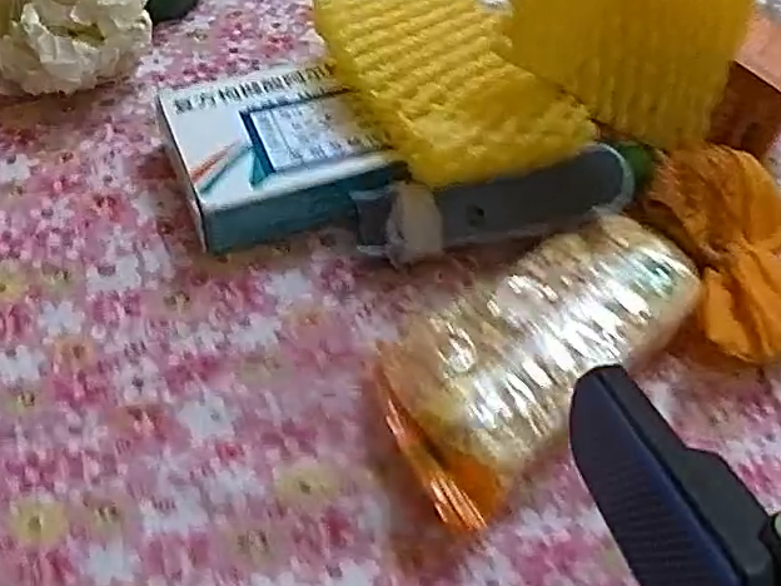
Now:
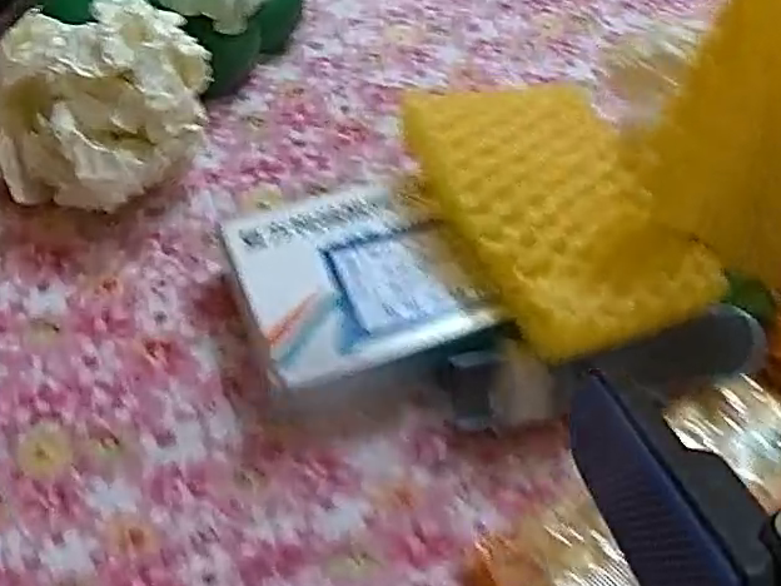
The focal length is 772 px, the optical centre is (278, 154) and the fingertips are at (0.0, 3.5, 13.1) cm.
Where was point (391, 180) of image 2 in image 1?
[305, 64]
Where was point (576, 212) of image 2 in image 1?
[458, 73]
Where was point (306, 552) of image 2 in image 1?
[223, 361]
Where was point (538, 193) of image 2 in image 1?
[424, 58]
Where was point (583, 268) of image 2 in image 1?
[461, 113]
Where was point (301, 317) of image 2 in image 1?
[221, 160]
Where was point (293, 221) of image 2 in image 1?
[219, 92]
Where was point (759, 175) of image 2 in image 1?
[620, 35]
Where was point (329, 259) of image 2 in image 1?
[247, 119]
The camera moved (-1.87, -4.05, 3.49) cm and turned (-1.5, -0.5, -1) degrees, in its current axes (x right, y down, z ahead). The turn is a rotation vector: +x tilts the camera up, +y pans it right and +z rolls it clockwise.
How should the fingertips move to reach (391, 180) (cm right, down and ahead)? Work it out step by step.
In image 1: (305, 64)
Lens distortion: small
Without the rotation = (305, 64) rotated by (1.5, 0.5, 1) degrees = (314, 44)
Shift in y = 44 − 180 = -136 px
Pixels from centre = 44 − 154 = -110 px
Depth = (focal length × move down − pixels from centre × move ahead) / shift = (772 × (-4.05) − (-110) × 3.49) / (-136) = (-3126.6 − (-383.9)) / (-136) = -2742.7 / (-136) = 20.2 cm
Right of the camera = (x − centre x) × depth / focal length = (391 − 278) × 20.2 / 772 = 3.0 cm
Down from the camera = (y − centre y) × depth / focal length = (180 − 154) × 20.2 / 772 = 0.7 cm
Offset = (right, down, depth) − fingertips = (3.0, 0.7, 20.2) − (0.0, 3.5, 13.1) = (3.0, -2.8, 7.1) cm
Between the fingers? no
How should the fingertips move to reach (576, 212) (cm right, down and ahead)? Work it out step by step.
In image 1: (458, 73)
Lens distortion: large, but it mostly cancels out here
Without the rotation = (458, 73) rotated by (1.5, 0.5, 1) degrees = (467, 56)
Shift in y = 56 − 212 = -156 px
Pixels from centre = 56 − 154 = -98 px
Depth = (focal length × move down − pixels from centre × move ahead) / shift = (772 × (-4.05) − (-98) × 3.49) / (-156) = (-3126.6 − (-342.02)) / (-156) = -2784.58 / (-156) = 17.8 cm
Right of the camera ≈ 7.3 cm
Down from the camera ≈ 1.4 cm
Offset = (right, down, depth) − fingertips = (7.3, 1.4, 17.8) − (0.0, 3.5, 13.1) = (7.3, -2.1, 4.7) cm
Between the fingers? no
